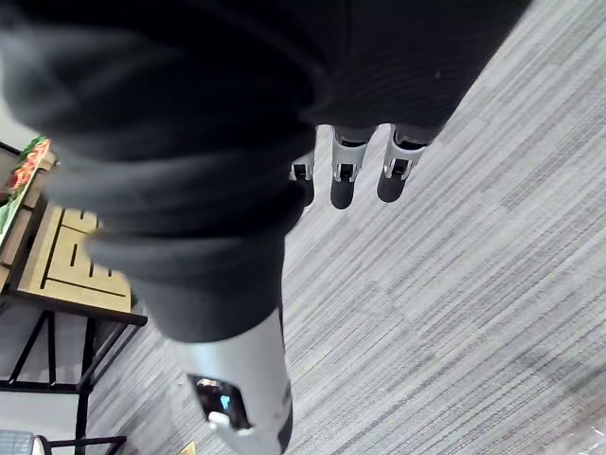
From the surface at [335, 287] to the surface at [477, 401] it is 0.379 metres.
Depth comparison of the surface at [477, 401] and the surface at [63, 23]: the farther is the surface at [477, 401].
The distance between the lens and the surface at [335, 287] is 0.778 metres.
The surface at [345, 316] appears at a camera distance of 0.735 metres.
